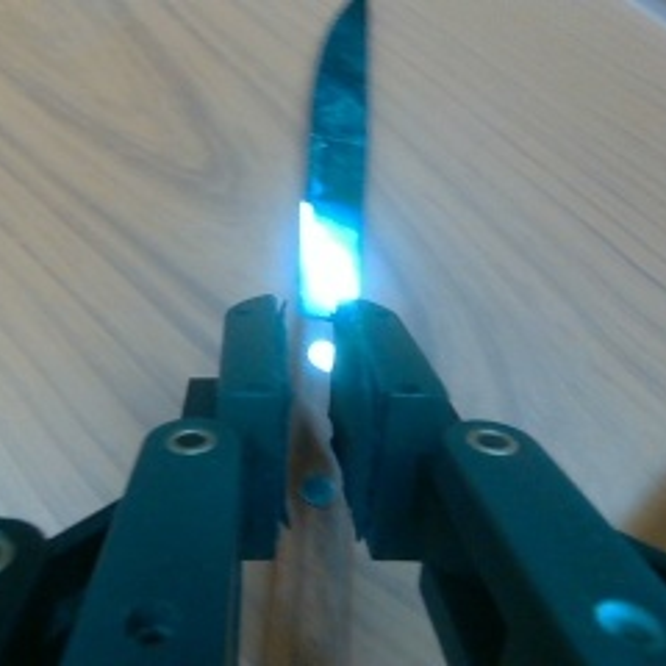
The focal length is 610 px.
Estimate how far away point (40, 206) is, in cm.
14.9
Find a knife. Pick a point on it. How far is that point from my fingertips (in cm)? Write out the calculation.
Where the fingertips would meet: at (304, 368), depth ≈ 11.2 cm
Knife: at (328, 206), depth ≈ 14.8 cm
Forward = object depth - fingertip depth = 14.8 - 11.2 = 3.6 cm
Right of the fingertips ≈ 0.9 cm
Down from the fingertips ≈ -3.8 cm
Straight-line distance = √(forward² + right² + down²) = √(3.6² + 0.9² + (-3.8)²) = 5.3 cm
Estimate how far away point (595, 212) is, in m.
0.150
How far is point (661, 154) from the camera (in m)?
0.157
